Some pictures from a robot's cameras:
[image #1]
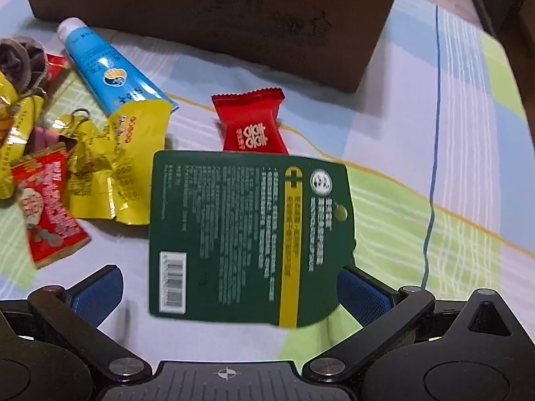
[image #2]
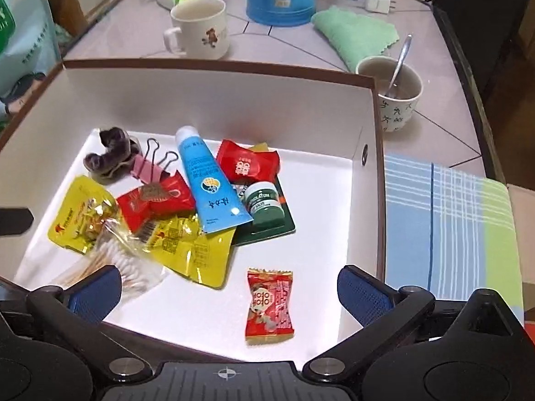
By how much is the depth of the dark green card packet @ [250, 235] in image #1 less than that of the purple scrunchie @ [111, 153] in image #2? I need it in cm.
19 centimetres

